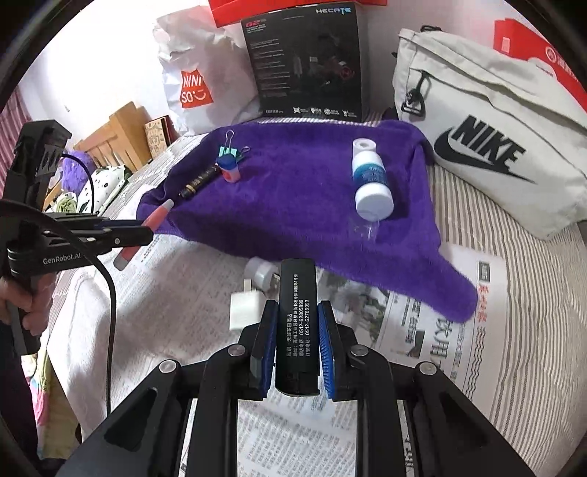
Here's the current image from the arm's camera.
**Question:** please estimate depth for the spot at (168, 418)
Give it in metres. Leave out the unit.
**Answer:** 0.042

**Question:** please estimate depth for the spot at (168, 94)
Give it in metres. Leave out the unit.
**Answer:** 0.362

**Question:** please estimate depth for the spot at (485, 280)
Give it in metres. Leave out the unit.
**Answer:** 0.150

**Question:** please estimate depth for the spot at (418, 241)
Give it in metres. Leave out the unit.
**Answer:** 0.153

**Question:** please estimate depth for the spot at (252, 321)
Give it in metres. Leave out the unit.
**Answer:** 0.148

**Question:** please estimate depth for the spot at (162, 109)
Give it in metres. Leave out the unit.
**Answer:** 0.621

